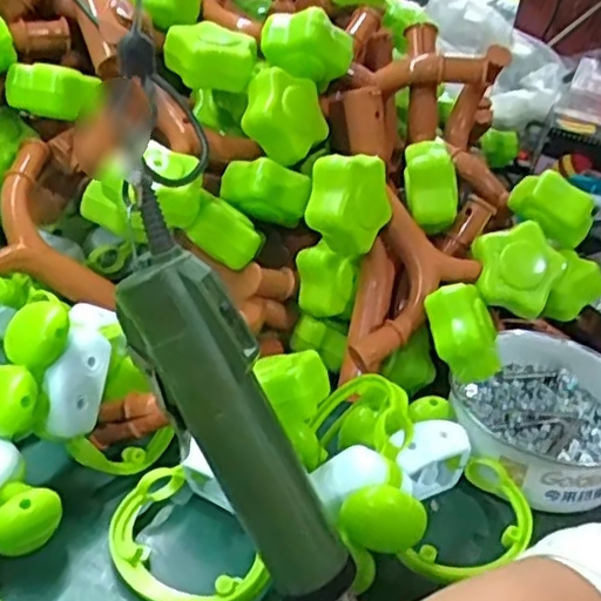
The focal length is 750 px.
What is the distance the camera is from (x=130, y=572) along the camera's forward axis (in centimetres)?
43.6

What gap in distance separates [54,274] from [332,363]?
0.219m

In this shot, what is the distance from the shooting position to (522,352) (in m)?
0.591

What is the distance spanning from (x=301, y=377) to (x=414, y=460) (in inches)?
4.04

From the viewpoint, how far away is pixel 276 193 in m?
0.536

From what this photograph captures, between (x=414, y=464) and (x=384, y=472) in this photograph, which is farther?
(x=414, y=464)

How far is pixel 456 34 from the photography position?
0.882m

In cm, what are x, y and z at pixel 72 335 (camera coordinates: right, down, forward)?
(-13.9, 2.1, 45.5)

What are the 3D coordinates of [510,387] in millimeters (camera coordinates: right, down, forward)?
(164, 69, 582)

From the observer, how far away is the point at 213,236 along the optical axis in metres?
0.538

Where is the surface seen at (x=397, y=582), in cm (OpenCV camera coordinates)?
(6.0, 17.5, 46.2)

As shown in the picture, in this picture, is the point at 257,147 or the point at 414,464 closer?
the point at 414,464

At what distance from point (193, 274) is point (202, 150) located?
0.219m

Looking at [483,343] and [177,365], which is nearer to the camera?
[177,365]

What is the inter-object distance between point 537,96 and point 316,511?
2.029ft

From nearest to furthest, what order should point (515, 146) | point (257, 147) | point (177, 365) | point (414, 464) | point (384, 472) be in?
point (177, 365) → point (384, 472) → point (414, 464) → point (257, 147) → point (515, 146)

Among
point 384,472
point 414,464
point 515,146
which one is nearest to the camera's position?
point 384,472

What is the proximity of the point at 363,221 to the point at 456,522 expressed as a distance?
214 millimetres

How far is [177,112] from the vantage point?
0.552 m

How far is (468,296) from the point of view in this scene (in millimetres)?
520

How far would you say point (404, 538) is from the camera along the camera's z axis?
421mm

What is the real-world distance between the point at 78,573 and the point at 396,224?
314mm

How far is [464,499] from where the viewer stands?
51.7 cm
